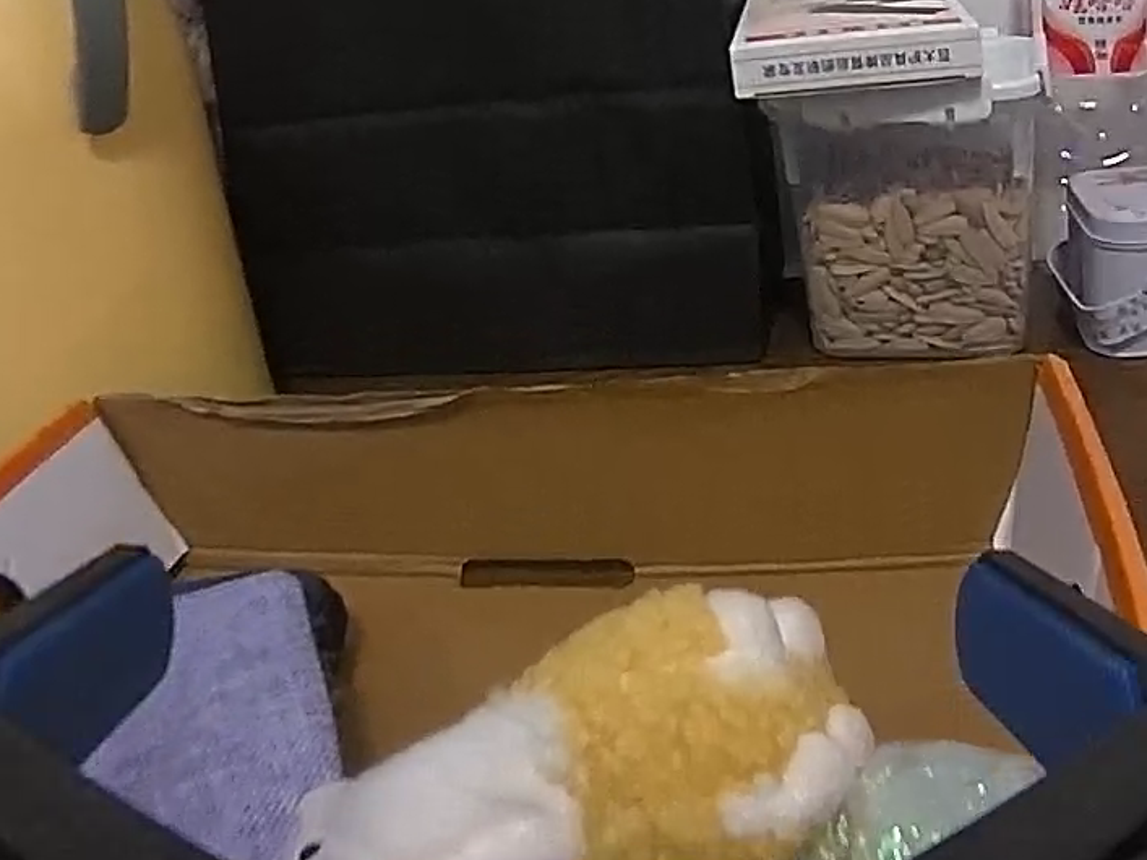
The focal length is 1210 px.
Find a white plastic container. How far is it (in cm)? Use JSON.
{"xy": [912, 182], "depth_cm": 48.4}
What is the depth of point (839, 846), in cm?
19.6
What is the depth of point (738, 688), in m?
0.202
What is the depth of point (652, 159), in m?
0.519
